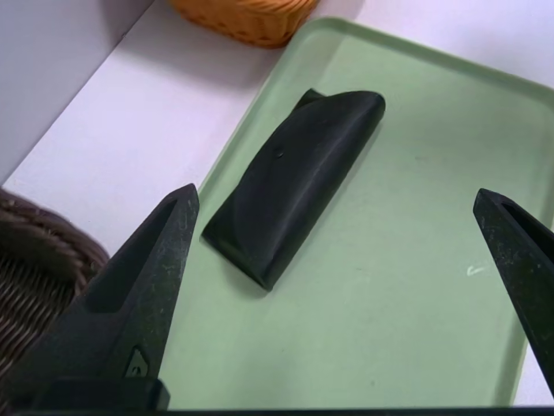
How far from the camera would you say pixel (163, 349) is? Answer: approximately 3.5 inches
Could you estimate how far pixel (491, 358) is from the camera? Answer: approximately 9.8 inches
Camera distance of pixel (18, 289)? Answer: approximately 11.6 inches
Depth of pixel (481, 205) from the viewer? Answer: approximately 4.5 inches
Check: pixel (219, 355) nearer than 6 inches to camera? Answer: nope
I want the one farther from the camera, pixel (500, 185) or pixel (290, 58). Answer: pixel (290, 58)
